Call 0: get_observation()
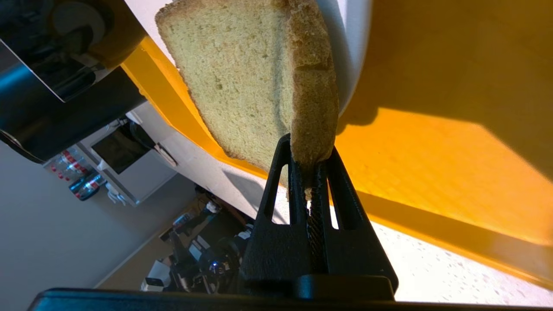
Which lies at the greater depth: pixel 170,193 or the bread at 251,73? pixel 170,193
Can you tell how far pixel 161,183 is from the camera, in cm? 151.9 centimetres
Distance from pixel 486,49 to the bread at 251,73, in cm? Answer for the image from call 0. 8.7 centimetres
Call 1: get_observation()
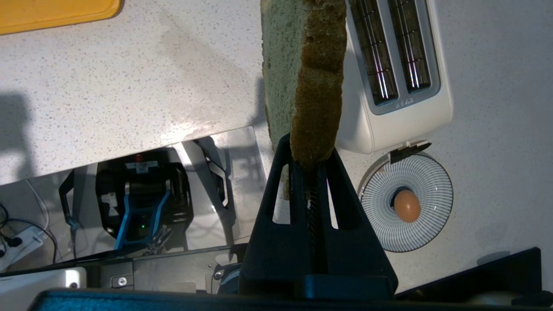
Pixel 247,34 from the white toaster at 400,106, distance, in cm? 25.3 centimetres
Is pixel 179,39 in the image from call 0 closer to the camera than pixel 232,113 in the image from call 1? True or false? true
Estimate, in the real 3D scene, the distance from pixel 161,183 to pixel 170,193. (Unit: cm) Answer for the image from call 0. 9.9 centimetres
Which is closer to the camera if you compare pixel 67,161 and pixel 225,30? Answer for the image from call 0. pixel 225,30
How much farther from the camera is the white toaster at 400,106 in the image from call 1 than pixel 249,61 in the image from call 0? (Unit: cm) 18.5 centimetres
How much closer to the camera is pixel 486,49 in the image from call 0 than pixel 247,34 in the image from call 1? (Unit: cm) 34.3 centimetres
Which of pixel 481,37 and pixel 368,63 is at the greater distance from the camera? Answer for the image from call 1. pixel 481,37
